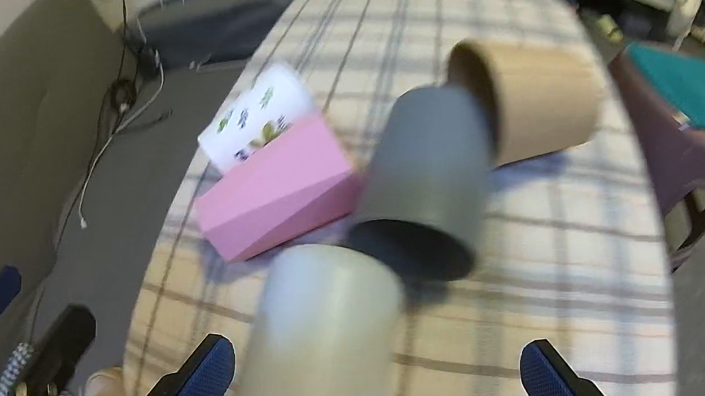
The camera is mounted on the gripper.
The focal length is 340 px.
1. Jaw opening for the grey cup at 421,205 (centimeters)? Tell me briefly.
I'd say 6.2 centimeters.
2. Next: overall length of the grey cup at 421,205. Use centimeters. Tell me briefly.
Roughly 11.5 centimeters at its longest.
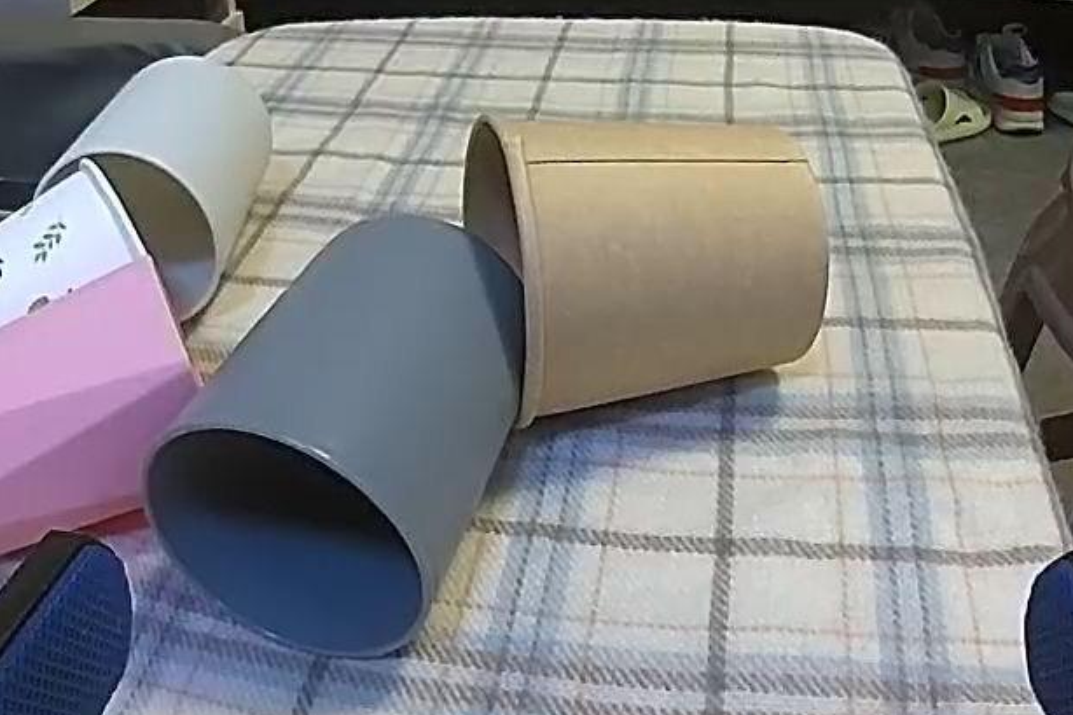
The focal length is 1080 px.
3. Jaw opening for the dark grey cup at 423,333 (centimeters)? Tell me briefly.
I'd say 6.5 centimeters.
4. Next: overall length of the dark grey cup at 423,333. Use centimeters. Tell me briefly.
Roughly 11.3 centimeters at its longest.
